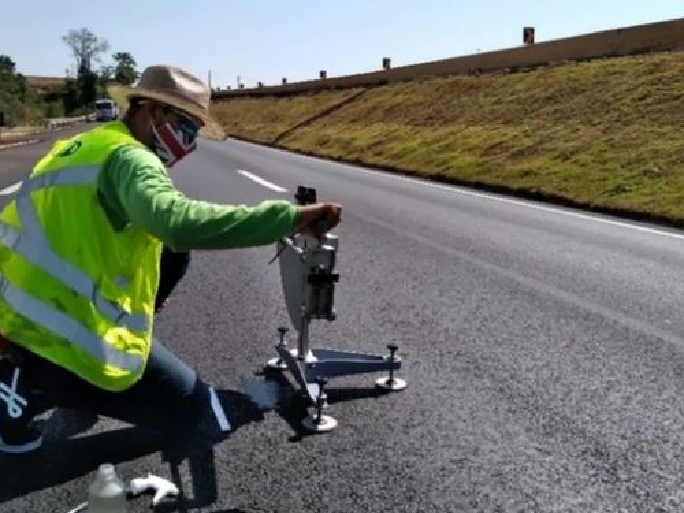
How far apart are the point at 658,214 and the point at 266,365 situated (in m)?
9.45

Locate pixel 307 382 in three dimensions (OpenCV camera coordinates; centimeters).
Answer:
(-17, 62, 416)

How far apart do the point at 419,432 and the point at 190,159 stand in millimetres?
20313

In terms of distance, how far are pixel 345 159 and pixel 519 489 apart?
23.9m

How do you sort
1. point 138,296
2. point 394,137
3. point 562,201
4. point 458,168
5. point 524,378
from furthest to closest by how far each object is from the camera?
point 394,137
point 458,168
point 562,201
point 524,378
point 138,296

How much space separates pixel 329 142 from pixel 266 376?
95.2ft

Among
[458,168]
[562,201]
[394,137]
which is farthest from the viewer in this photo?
[394,137]

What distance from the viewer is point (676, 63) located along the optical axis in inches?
969

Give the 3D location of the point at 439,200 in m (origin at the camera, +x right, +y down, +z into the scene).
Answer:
(1.65, -0.95, 14.38)

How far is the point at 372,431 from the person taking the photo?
3793 mm

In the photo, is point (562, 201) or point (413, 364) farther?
point (562, 201)

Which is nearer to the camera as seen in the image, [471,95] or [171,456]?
[171,456]

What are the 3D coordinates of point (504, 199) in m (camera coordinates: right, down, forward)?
(2.84, -1.01, 15.01)

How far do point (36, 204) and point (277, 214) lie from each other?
99 cm

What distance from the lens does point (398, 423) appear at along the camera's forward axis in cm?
391

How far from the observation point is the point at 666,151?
56.6ft

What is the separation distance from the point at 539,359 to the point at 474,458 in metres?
1.58

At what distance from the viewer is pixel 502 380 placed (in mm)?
4558

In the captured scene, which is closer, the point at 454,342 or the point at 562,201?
the point at 454,342

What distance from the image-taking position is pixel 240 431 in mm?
3748

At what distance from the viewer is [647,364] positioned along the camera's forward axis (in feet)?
16.3

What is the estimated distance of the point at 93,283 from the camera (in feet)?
10.1

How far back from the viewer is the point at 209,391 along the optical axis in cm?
362
